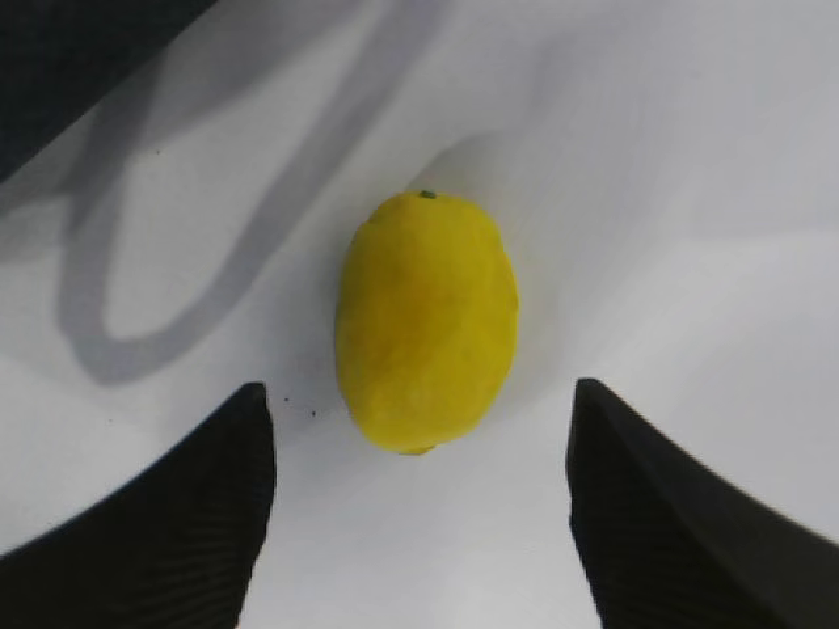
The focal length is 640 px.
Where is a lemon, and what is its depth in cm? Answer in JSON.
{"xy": [426, 321], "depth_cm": 16.2}
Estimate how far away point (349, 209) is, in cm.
20.8
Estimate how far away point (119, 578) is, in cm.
6.3
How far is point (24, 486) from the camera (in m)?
0.241
